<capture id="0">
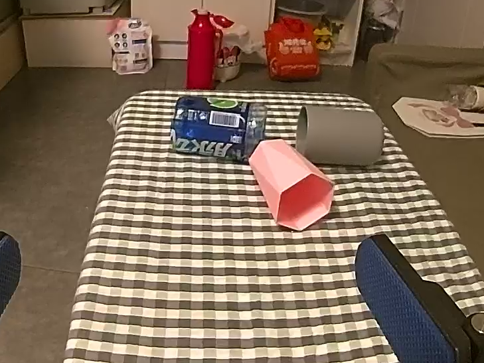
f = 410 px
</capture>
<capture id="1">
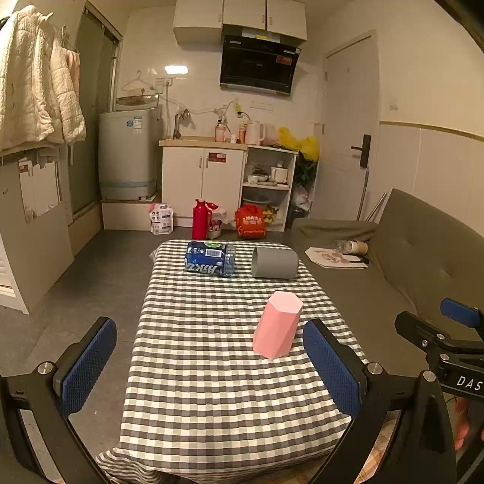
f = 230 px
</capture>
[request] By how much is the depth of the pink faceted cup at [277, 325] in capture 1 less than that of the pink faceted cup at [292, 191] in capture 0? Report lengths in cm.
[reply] 9.7 cm
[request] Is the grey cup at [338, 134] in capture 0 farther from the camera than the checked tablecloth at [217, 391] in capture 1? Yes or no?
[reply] yes
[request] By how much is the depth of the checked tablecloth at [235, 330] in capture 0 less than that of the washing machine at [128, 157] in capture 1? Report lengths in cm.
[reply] 140.3 cm
